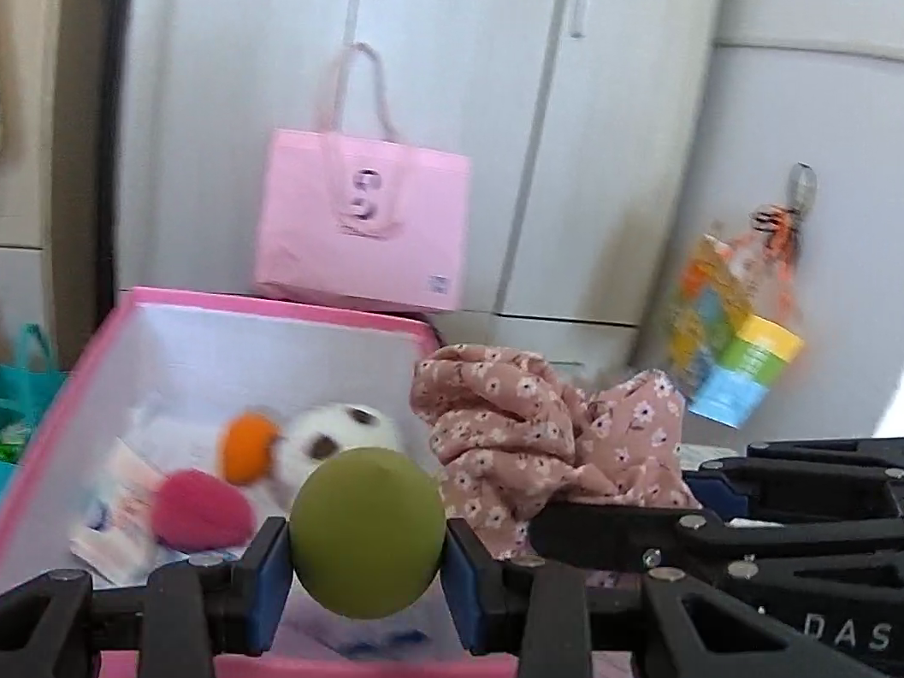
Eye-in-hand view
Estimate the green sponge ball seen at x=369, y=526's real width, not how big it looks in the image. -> Measured across, the green sponge ball seen at x=369, y=526 comes to 3 centimetres.
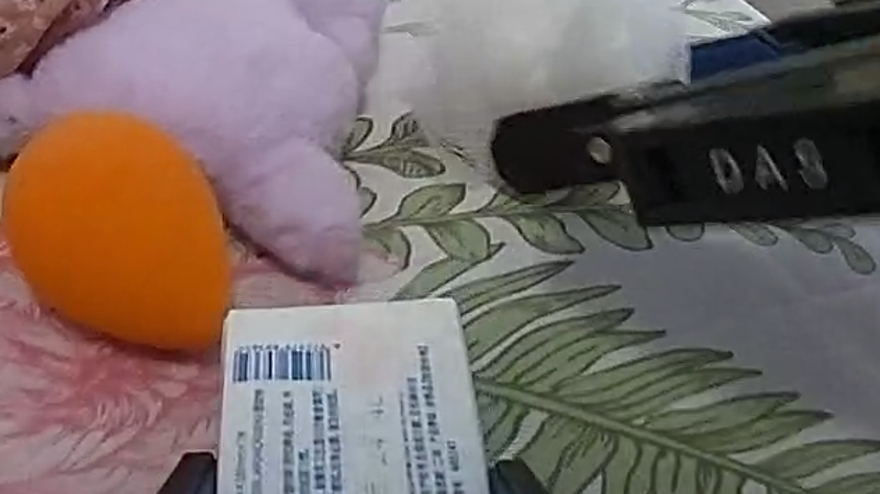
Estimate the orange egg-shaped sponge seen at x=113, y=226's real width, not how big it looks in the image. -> Measured across, the orange egg-shaped sponge seen at x=113, y=226 comes to 4 centimetres.
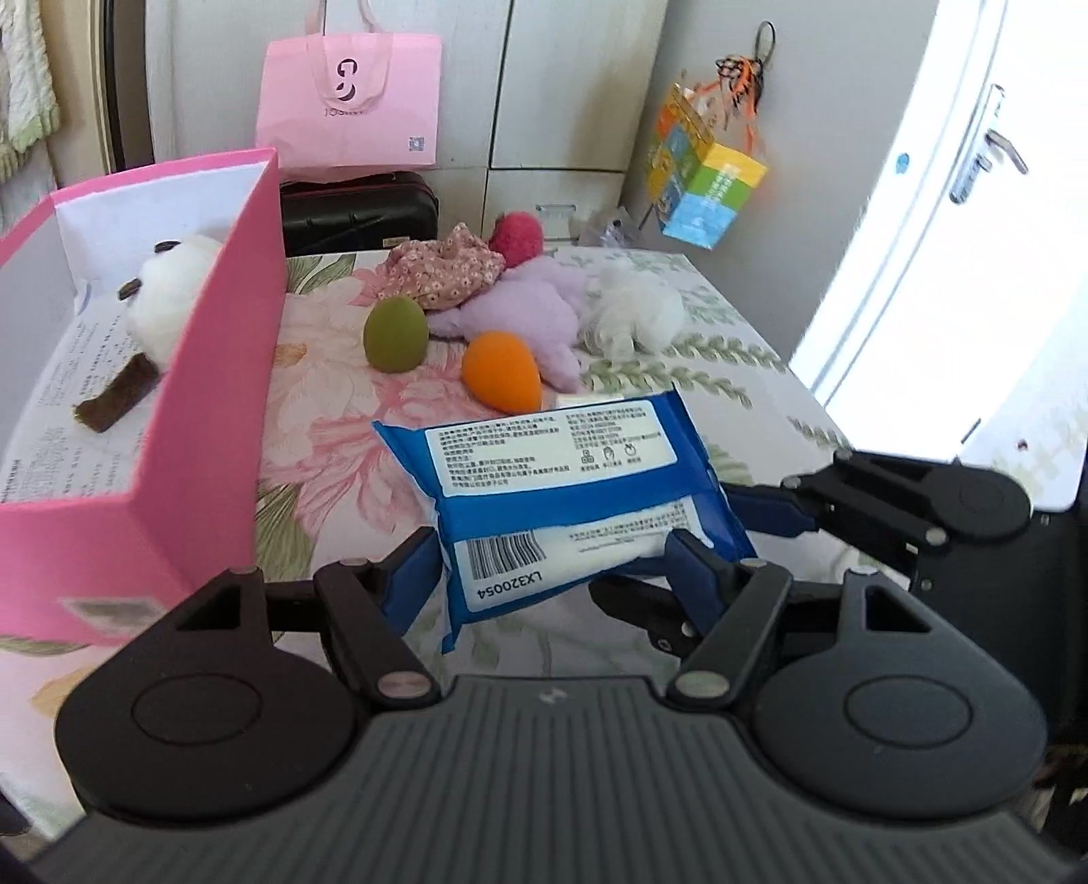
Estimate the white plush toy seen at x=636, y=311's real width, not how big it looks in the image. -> Measured across, the white plush toy seen at x=636, y=311 comes to 6 centimetres.
